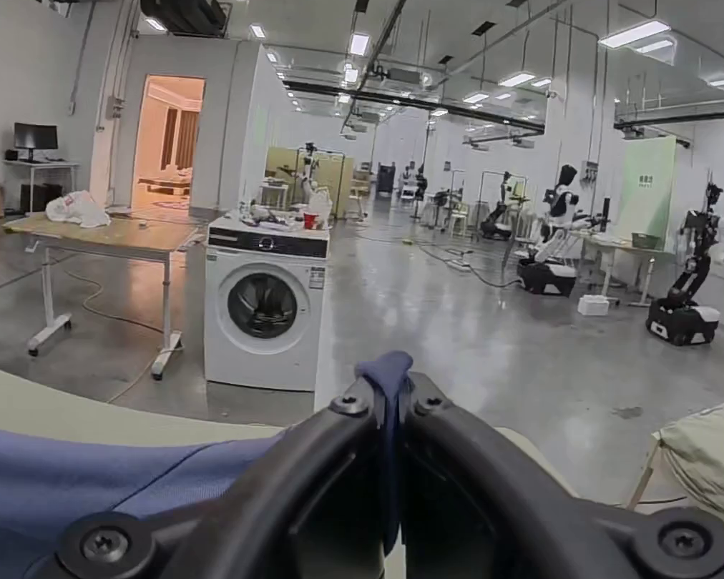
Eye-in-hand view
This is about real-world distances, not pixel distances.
How far is the spot at pixel [409, 299] located from the spot at pixel [349, 336]? Reply in plain English.
Straight line: 118 centimetres.
Distance of the spot at pixel [309, 244] from camera < 400 centimetres? Answer yes or no.
Yes.
If I'm looking through this camera, how far away is the spot at pixel [418, 167]? Reply in plain English.
About 787 centimetres from the camera.
the spot at pixel [450, 338] vs the spot at pixel [327, 394], which is further away
Reply in plain English.
I'd go with the spot at pixel [450, 338].
Camera-to-spot at pixel [446, 271] range? Reply in plain English.
It's 536 centimetres away.
